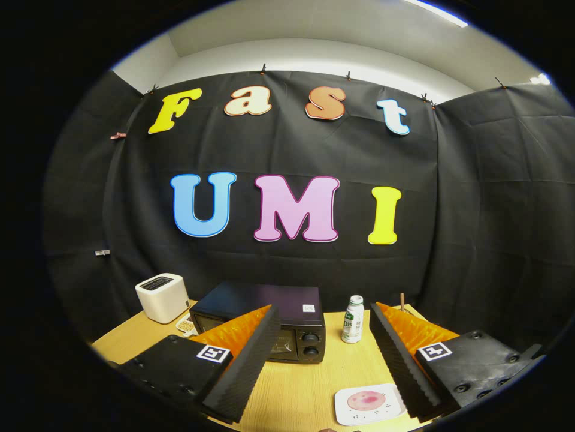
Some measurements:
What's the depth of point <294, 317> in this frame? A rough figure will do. 15 inches
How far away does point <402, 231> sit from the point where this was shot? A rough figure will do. 33 inches
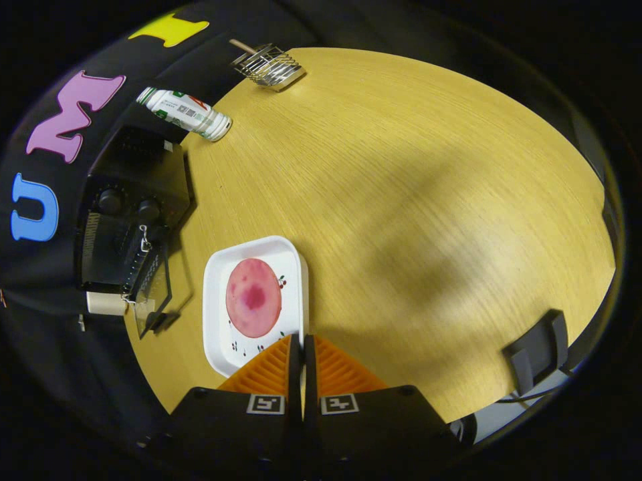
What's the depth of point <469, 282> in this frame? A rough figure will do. 5 inches
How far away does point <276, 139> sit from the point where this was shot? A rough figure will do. 10 inches
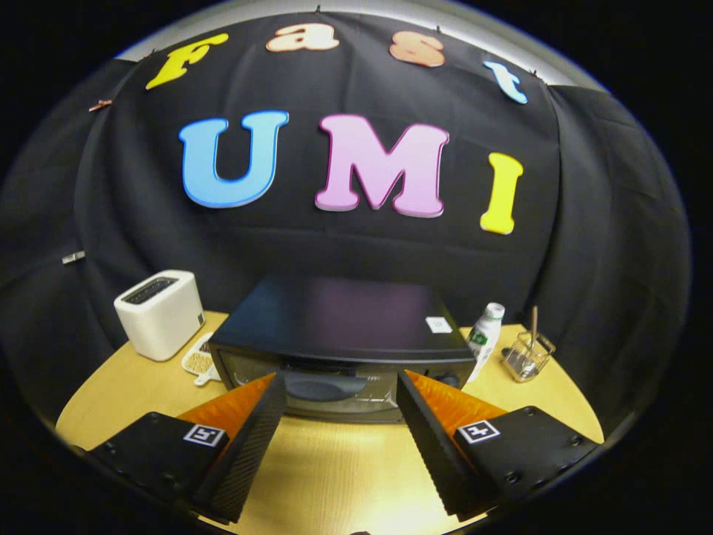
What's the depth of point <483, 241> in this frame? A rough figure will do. 30 inches
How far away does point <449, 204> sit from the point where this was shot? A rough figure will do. 28 inches
